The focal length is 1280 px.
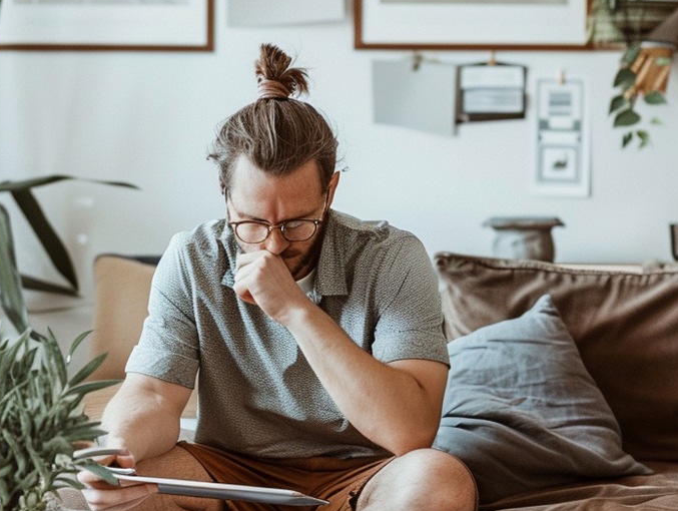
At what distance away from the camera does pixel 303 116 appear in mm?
2067

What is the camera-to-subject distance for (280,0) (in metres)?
3.60

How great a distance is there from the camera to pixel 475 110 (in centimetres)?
366

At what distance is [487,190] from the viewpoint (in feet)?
12.1

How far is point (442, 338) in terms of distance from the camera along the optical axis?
2.12m

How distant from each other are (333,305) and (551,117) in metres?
1.71

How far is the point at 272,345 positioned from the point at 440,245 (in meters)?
1.57

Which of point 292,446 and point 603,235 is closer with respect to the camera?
point 292,446

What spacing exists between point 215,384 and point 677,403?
1055 mm

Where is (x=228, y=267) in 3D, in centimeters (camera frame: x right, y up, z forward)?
(-19, -2, 218)

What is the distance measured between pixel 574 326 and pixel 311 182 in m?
0.92

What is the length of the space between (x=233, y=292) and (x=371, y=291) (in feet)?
0.77

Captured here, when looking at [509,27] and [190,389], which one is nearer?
[190,389]

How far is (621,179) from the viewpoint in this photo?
370 centimetres

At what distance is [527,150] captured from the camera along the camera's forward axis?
3686 millimetres

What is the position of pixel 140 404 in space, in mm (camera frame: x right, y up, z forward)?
(-314, -236, 2020)

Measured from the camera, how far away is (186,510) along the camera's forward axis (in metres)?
1.95

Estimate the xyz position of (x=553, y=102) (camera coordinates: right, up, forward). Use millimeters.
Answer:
(606, 432, 3677)

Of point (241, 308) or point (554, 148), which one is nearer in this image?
point (241, 308)

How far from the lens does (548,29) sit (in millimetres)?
3669

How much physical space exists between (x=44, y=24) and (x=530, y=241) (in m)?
1.46
